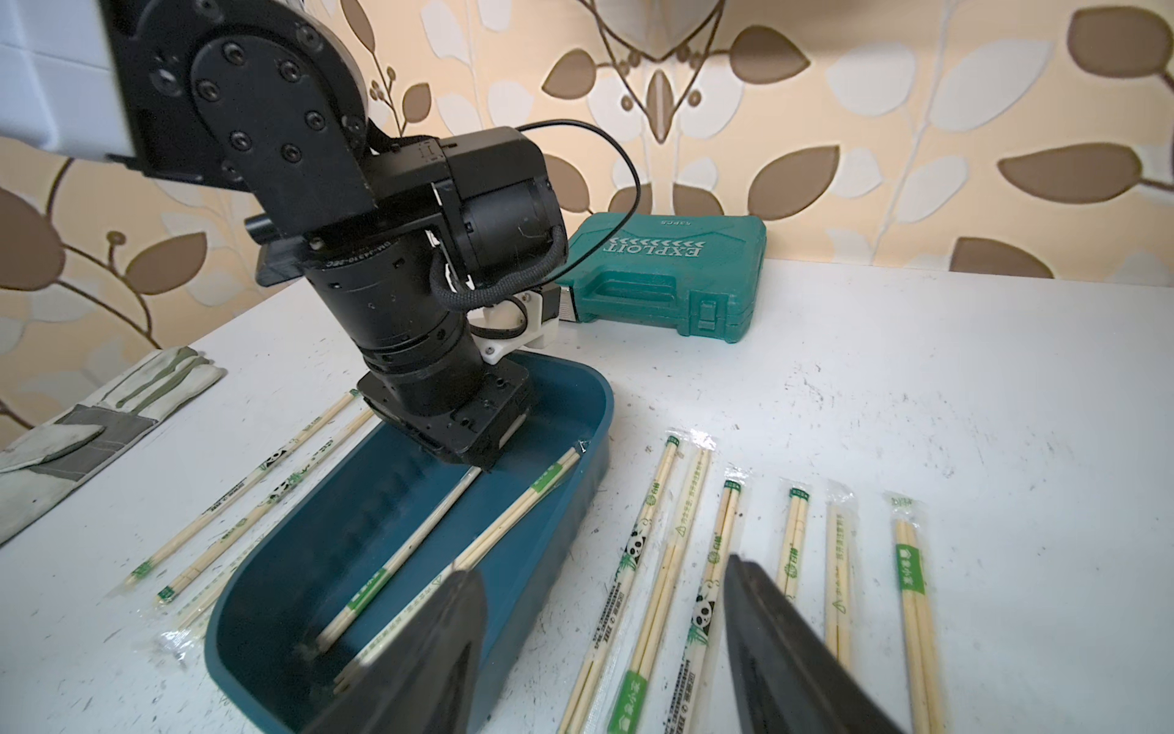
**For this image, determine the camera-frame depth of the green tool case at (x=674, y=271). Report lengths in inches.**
17.6 inches

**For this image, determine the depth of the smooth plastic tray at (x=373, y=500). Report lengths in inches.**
12.4 inches

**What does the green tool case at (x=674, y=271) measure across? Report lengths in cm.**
19.2 centimetres

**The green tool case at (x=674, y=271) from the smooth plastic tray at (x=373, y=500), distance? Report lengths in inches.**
13.6 inches

